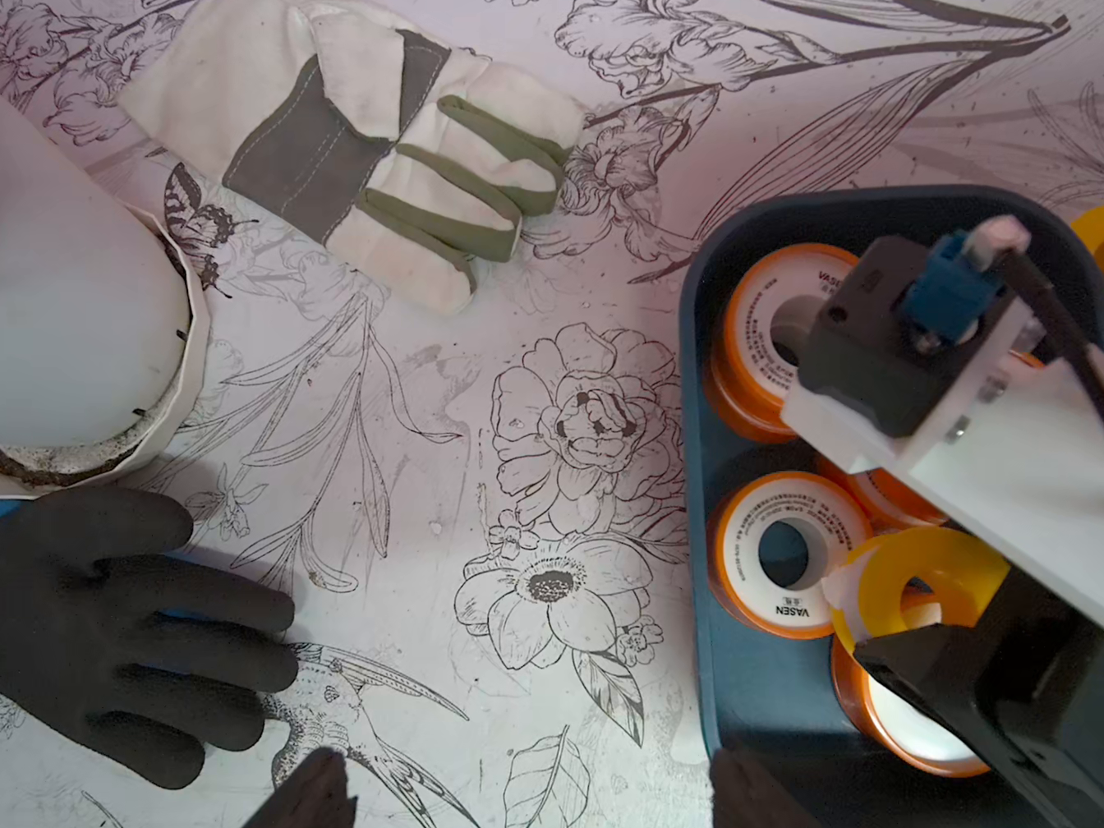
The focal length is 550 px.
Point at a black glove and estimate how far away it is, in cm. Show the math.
Position in the image: (112, 617)
Opposite edges: (49, 726), (191, 518)
Apparent size = √((191 - 49)² + (726 - 518)²) = 252 px
Real size ≈ 11.7 cm
Distance = focal length × real size / apparent size = 550 × 11.7 / 252 = 25.5 cm
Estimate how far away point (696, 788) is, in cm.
26.5
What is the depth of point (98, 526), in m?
0.267
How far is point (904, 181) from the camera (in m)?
0.302
